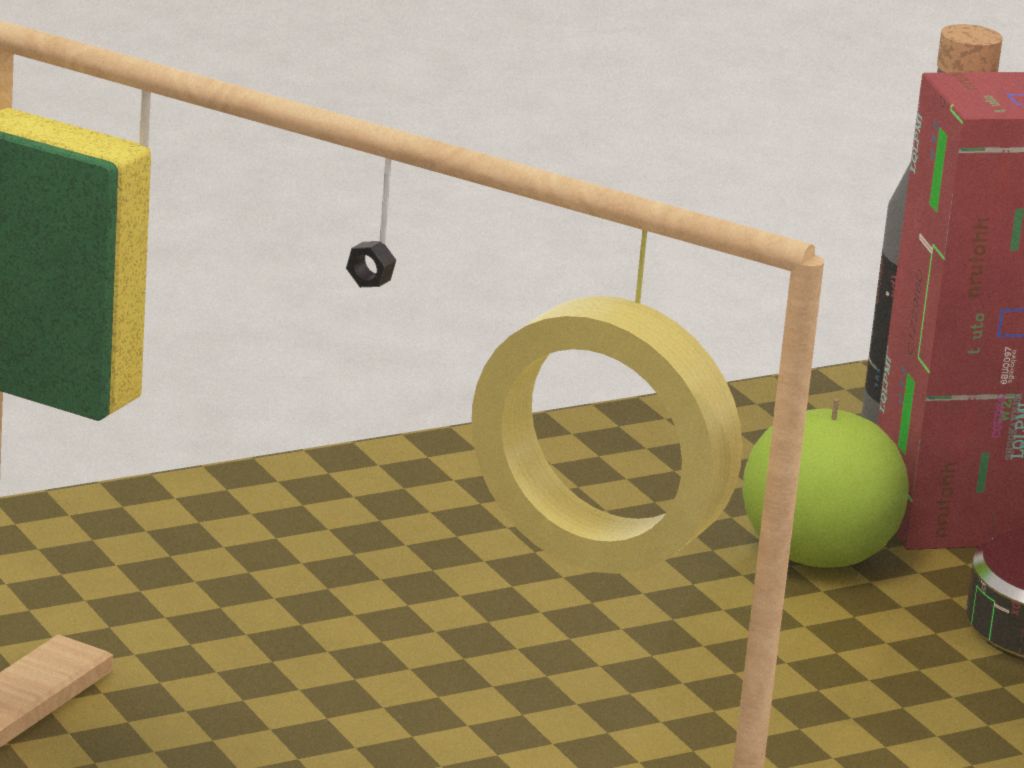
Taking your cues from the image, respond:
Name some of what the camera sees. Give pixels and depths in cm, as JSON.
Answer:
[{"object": "nut", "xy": [381, 262], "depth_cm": 158.7}]

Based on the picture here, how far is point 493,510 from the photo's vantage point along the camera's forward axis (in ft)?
6.637

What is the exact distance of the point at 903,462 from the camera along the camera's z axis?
1983mm

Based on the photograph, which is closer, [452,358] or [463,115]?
[452,358]

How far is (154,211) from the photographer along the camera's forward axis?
4109 mm

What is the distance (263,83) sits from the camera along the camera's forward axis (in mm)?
4461

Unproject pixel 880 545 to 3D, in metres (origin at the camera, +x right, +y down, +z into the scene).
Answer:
(0.175, 0.077, 1.977)

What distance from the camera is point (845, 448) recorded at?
1958 millimetres

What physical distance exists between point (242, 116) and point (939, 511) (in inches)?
21.32

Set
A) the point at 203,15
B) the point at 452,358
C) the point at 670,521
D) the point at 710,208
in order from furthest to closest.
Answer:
1. the point at 203,15
2. the point at 710,208
3. the point at 452,358
4. the point at 670,521

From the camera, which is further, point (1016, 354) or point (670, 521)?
point (1016, 354)

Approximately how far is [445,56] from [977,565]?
269.9 cm

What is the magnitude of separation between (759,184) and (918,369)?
7.616ft

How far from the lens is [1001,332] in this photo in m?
1.979

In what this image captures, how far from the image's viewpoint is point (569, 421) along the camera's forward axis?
2124 millimetres

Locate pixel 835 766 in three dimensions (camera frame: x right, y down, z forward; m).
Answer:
(0.141, 0.167, 1.819)

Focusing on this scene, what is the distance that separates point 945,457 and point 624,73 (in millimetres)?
2607

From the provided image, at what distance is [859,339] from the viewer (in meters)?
3.958
